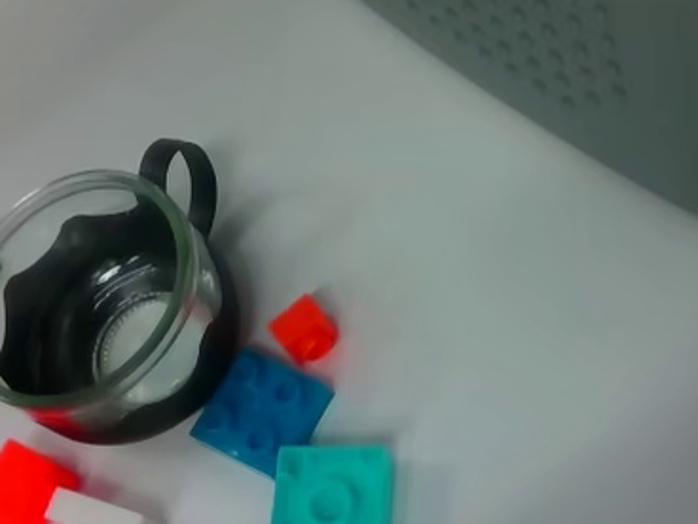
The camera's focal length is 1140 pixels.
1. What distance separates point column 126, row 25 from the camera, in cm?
approximately 43.7 cm
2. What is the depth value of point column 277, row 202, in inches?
approximately 14.9 in
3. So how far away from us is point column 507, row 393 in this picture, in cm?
approximately 32.2 cm
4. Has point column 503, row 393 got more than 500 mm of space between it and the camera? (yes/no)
no
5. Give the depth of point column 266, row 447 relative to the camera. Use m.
approximately 0.328 m
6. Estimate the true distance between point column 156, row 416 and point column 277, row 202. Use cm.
approximately 8.4 cm
